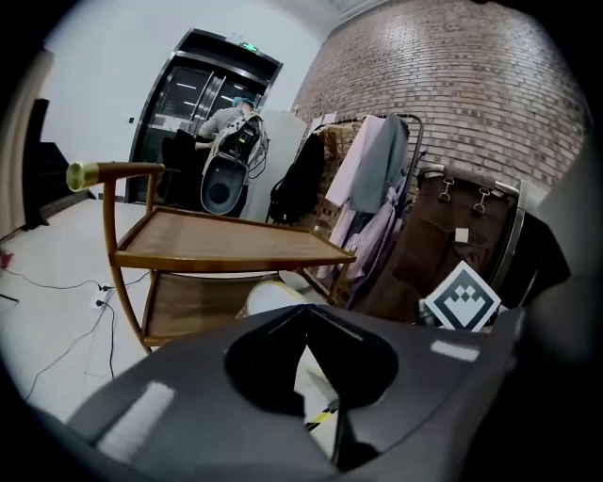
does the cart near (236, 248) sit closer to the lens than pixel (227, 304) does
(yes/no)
Yes.
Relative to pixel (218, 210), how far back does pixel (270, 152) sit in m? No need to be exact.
Around 0.61 m.
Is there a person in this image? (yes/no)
Yes.
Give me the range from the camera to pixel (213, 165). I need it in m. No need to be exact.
Around 0.90 m.
